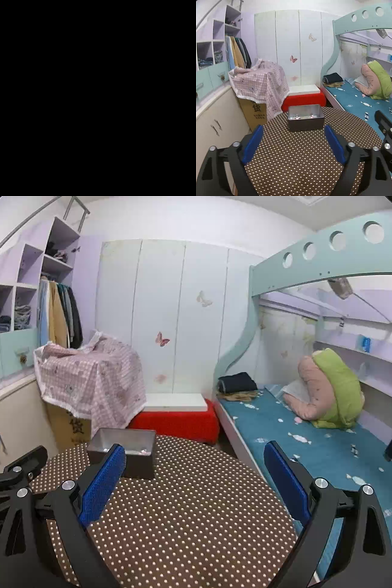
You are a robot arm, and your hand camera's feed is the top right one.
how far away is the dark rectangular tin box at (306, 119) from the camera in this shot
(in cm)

Approximately 34.6 centimeters.

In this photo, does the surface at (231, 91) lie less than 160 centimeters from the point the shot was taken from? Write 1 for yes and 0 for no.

1

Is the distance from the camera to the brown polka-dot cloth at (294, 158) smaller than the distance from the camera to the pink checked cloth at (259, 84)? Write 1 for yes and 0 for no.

1

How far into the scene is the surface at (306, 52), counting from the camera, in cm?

Around 149.6 centimeters.

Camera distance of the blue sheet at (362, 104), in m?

0.986 meters.

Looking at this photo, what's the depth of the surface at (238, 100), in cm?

101.5 centimeters from the camera.

